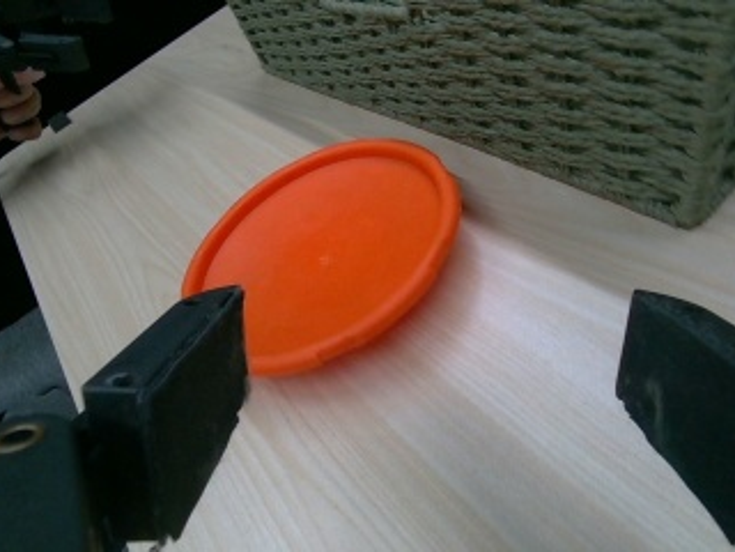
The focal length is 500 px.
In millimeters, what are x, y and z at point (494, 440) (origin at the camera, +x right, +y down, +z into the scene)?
(45, 58, 175)

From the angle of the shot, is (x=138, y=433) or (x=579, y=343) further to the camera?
(x=579, y=343)

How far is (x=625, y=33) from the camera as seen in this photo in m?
0.16

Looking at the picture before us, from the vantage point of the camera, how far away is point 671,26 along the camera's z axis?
0.15 meters

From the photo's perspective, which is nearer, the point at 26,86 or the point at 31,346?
the point at 26,86

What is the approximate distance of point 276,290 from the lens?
25.5 cm

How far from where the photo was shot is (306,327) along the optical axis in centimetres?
22.9

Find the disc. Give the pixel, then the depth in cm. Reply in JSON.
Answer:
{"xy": [336, 244], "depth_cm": 25.9}

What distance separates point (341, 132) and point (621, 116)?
0.19 metres

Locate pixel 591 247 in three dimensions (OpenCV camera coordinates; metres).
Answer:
(0.095, -0.012, 0.209)

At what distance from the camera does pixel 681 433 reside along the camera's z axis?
7.8 centimetres

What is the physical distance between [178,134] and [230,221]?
190 mm

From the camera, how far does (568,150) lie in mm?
219

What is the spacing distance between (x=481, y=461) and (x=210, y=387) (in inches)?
4.78

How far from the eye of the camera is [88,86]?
0.70 m

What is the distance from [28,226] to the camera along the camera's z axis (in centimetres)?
42.5

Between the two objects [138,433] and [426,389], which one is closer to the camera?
[138,433]

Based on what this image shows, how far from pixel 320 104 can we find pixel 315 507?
28.4cm
